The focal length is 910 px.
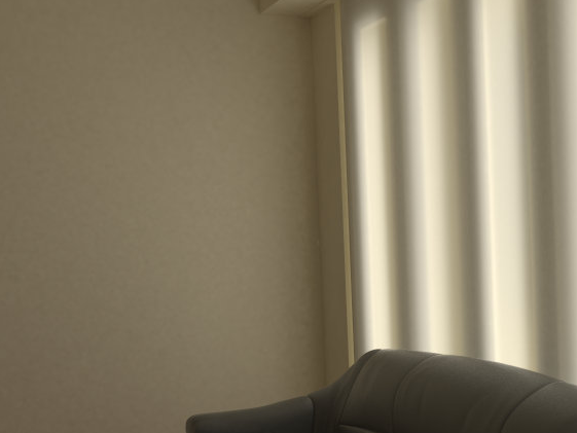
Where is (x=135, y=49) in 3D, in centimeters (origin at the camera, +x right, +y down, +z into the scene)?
(-80, -87, 483)

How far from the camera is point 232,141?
16.4 feet

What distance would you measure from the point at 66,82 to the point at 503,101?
236 centimetres

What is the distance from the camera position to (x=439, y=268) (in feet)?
12.6

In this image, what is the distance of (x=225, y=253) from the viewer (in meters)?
4.97

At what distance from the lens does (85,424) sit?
469 cm

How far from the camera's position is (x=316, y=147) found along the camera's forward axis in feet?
16.9

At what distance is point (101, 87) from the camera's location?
477 centimetres

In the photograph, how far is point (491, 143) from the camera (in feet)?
11.3

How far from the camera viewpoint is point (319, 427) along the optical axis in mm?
3891

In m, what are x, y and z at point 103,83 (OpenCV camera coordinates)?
(-0.95, -0.68, 4.77)

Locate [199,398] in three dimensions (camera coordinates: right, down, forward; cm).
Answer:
(-48, 98, 490)

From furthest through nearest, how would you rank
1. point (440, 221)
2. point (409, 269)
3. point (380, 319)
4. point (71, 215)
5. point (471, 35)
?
point (71, 215) > point (380, 319) > point (409, 269) > point (440, 221) > point (471, 35)

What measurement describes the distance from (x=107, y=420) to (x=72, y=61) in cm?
185

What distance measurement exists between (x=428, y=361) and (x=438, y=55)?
1289 mm

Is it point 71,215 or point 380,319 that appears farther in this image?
point 71,215

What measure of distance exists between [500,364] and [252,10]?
2.74 m

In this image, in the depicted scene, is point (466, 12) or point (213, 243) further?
point (213, 243)

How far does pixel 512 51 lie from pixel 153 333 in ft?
8.12

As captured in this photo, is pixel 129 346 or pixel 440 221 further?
pixel 129 346

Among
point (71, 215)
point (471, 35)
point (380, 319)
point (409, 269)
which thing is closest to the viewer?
point (471, 35)

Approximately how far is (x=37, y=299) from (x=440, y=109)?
224 centimetres

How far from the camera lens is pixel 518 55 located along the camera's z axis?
3.27 meters
